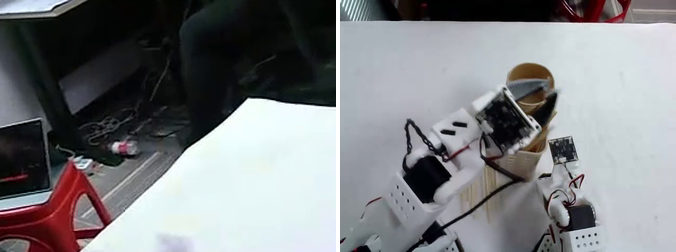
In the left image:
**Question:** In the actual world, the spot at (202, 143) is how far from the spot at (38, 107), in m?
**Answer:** About 1.83 m.

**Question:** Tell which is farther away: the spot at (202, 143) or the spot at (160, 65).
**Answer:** The spot at (160, 65).

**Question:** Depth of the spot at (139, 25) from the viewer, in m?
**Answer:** About 2.71 m.

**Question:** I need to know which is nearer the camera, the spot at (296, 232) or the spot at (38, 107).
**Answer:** The spot at (296, 232).

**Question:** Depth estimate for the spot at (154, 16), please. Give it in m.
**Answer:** About 2.63 m.

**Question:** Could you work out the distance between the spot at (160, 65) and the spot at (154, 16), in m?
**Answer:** About 0.24 m.

